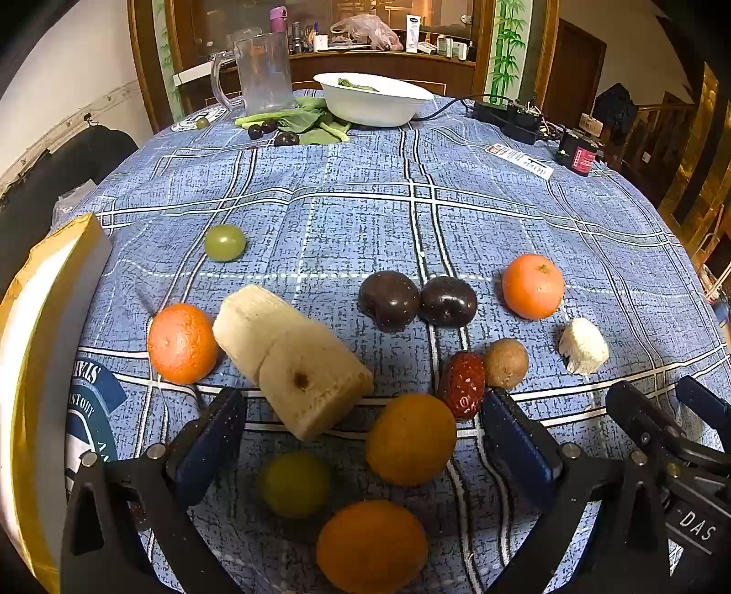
Straight-line distance, the blue plaid tablecloth near (346, 214) to the green grape near (224, 243)?
8.2 centimetres
Could you estimate how far the white bowl near (375, 105) is from the camera?
25.0 centimetres
What distance is the brown round fruit near (506, 364) from the camera at?
10.1 centimetres
Is pixel (466, 479) in front of the green grape near (224, 243), as seen from the camera? (yes/no)
yes
